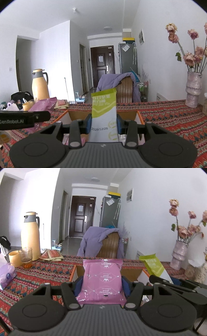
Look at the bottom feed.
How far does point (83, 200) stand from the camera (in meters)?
4.072

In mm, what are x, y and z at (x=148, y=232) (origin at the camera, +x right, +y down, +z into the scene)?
(697, -329, 1327)

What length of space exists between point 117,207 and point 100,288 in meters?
3.137

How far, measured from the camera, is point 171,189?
0.719 m

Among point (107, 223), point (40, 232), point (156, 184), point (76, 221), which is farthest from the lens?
point (76, 221)

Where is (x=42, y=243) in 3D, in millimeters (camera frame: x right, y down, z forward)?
(-1781, -335, 2445)

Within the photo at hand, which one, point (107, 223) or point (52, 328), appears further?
point (107, 223)

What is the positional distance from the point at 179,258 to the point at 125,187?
2.620m

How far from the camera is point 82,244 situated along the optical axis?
4.074 ft

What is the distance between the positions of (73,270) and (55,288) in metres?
0.281

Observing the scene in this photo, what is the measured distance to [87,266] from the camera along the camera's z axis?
16.0cm

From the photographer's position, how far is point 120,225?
2.750m

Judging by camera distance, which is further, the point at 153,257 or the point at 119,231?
the point at 119,231

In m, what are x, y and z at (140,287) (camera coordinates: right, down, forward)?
(0.038, 0.034, 0.088)

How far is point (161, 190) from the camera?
909 mm

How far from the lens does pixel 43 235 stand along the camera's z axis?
7.833ft

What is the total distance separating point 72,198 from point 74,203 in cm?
29.4

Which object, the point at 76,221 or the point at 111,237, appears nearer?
the point at 111,237

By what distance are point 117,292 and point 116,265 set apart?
5.2 centimetres

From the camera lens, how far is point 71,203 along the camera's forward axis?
4.021 meters

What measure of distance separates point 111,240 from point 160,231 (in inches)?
25.98

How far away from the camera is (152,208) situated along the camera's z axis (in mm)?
1176

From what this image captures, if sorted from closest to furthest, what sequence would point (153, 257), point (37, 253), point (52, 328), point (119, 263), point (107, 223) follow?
point (52, 328), point (119, 263), point (153, 257), point (37, 253), point (107, 223)
